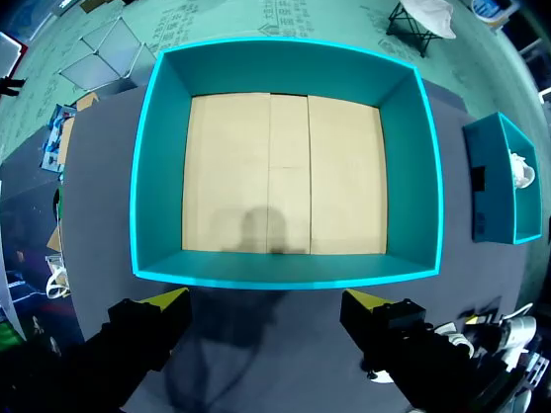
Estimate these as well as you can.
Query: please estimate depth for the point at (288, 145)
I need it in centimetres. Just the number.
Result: 33.4
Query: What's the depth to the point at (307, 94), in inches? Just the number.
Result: 13.1
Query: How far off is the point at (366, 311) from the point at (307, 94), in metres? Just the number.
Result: 0.355
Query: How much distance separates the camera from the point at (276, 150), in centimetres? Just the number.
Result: 33.3
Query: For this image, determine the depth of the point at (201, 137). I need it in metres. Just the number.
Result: 0.329
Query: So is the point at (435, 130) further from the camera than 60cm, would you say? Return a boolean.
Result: False
